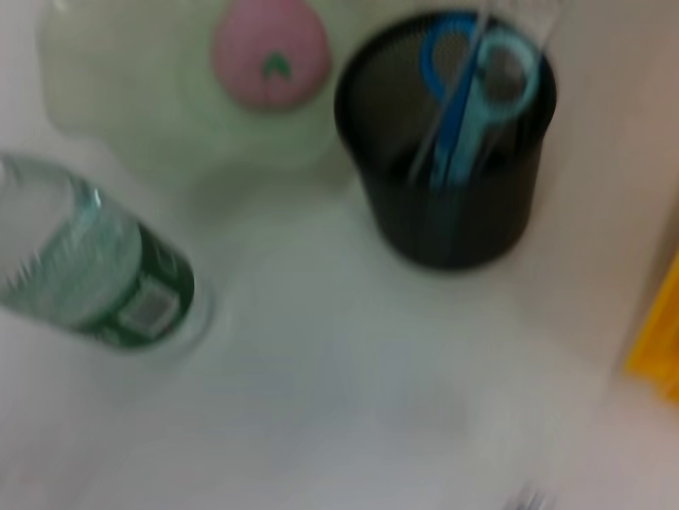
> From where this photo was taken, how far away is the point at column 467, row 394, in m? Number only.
0.294
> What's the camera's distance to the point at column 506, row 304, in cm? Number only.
30.6
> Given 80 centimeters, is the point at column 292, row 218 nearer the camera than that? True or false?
True.
